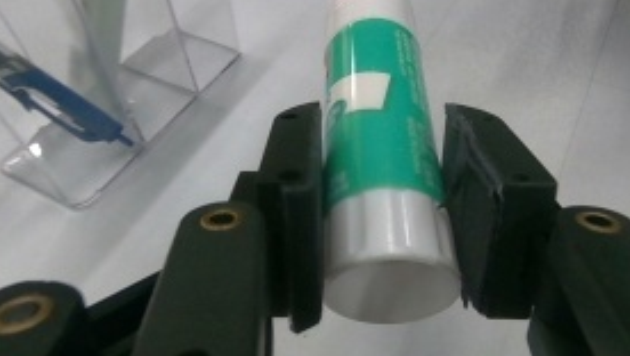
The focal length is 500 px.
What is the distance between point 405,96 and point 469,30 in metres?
0.21

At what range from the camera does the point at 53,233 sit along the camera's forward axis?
0.720ft

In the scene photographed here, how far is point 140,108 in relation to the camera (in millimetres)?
233

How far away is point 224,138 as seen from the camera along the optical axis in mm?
249

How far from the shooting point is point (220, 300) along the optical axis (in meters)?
0.06

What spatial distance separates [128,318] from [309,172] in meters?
0.04

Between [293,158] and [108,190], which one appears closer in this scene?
[293,158]

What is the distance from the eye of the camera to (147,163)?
0.24 meters

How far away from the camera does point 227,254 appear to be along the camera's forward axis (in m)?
0.07

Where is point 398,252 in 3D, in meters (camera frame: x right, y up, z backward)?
(0.014, -0.013, -0.084)

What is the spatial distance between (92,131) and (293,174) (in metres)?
0.16

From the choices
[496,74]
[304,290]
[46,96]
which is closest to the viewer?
[304,290]

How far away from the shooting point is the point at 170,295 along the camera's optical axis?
6.3cm

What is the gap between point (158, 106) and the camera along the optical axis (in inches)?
9.54

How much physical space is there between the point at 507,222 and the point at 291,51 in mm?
232

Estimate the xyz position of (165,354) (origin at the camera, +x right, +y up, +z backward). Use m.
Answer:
(-0.016, -0.019, -0.054)

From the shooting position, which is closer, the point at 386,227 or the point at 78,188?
the point at 386,227

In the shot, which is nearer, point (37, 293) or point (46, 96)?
point (37, 293)

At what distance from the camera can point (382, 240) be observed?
86mm

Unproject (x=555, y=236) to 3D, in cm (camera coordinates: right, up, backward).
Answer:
(3.7, -0.9, -7.4)

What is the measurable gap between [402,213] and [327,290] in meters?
0.02

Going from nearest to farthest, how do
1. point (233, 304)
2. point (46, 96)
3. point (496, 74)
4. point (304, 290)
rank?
point (233, 304), point (304, 290), point (46, 96), point (496, 74)

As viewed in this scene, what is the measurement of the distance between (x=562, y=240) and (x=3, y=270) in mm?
216
